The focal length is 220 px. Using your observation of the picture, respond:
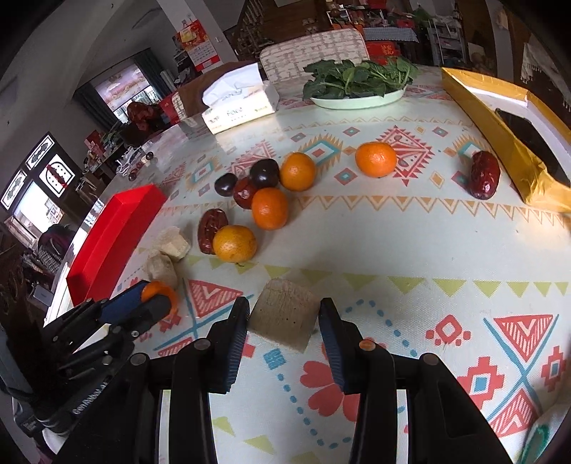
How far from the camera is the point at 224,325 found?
90 millimetres

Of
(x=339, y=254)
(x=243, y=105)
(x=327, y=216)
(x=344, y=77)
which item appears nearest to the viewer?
(x=339, y=254)

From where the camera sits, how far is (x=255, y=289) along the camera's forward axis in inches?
6.26

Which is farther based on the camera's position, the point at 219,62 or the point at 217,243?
the point at 219,62

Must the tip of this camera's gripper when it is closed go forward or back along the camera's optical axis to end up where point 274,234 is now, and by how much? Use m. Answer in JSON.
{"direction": "forward", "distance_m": 0.052}

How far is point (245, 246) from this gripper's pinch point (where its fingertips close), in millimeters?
55

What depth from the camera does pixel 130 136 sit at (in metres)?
2.556

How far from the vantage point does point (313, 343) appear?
12.2cm

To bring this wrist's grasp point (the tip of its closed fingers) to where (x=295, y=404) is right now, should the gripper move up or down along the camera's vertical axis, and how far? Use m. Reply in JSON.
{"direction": "down", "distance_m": 0.056}

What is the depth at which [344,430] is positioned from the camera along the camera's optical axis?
8.5 cm

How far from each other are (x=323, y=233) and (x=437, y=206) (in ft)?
0.312

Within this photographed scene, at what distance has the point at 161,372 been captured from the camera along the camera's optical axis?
62mm

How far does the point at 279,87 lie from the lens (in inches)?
18.34

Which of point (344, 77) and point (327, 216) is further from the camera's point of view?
point (344, 77)

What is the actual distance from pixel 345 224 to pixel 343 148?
0.107 meters

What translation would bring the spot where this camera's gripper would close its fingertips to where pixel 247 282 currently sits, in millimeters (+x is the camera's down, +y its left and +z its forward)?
(-9, 28, 35)

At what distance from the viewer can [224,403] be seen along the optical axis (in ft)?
0.380

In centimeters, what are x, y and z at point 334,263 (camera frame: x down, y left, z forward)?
(1.2, -3.6, 14.7)

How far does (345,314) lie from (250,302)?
68mm

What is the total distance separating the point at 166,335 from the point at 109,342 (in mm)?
78

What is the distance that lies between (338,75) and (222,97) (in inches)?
8.97

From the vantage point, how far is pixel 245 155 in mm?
283

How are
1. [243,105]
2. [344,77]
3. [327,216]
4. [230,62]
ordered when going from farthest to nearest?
1. [230,62]
2. [243,105]
3. [344,77]
4. [327,216]

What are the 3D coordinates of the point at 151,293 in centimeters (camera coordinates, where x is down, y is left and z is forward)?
(3.6, 10.1, 14.6)

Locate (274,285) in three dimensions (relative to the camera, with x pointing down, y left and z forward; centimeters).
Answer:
(2.0, 0.4, 11.4)

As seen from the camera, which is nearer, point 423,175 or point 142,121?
point 423,175

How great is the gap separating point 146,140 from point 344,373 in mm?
3880
